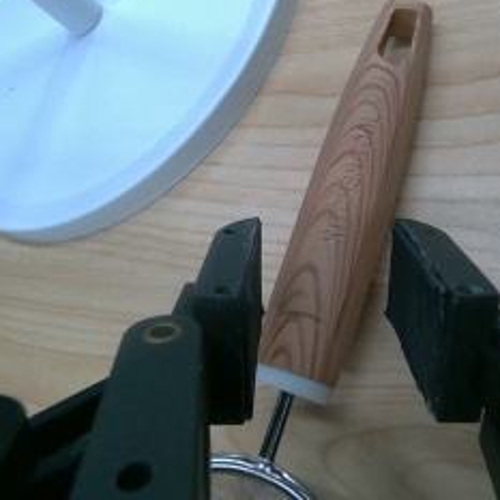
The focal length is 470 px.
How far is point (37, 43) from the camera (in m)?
0.23
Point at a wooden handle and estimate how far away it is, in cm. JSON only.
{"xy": [342, 224], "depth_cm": 12.0}
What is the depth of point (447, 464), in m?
0.11
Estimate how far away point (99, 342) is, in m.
0.17
